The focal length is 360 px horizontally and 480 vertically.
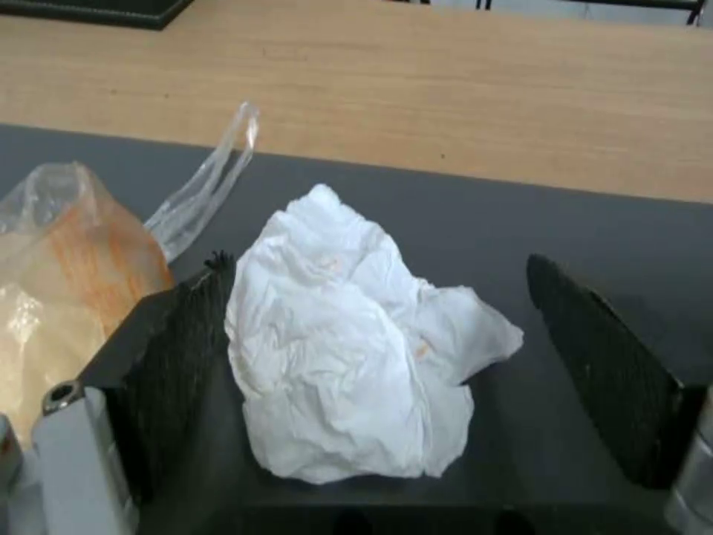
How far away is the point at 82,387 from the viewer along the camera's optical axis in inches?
2.71

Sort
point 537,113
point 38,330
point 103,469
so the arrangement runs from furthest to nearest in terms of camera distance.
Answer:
point 537,113 > point 38,330 > point 103,469

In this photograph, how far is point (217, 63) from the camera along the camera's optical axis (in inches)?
10.98

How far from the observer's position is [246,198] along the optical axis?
195mm

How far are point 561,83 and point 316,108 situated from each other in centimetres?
21.0

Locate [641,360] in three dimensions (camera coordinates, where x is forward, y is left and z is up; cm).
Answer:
(7.9, -6.3, -1.6)

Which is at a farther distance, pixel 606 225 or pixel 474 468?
pixel 606 225

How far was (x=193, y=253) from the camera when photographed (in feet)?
0.558

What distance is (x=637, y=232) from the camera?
201 millimetres

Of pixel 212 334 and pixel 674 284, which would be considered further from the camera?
pixel 674 284

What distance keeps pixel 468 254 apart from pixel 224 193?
0.131 meters

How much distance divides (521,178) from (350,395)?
170 mm

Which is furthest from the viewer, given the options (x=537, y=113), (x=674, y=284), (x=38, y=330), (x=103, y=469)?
(x=537, y=113)

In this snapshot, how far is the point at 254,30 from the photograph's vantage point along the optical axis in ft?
1.041

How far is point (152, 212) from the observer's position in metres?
0.184

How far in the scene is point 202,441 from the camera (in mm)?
122

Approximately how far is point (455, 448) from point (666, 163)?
23.9 centimetres

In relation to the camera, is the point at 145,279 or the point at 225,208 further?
the point at 225,208

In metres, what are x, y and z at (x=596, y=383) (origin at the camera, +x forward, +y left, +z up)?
(0.093, -0.063, -0.023)

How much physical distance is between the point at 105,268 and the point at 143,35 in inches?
10.55

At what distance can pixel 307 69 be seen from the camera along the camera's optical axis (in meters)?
0.282

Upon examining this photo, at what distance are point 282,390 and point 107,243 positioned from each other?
6.4cm

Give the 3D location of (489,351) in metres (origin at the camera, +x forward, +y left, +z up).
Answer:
(0.128, -0.048, -0.023)
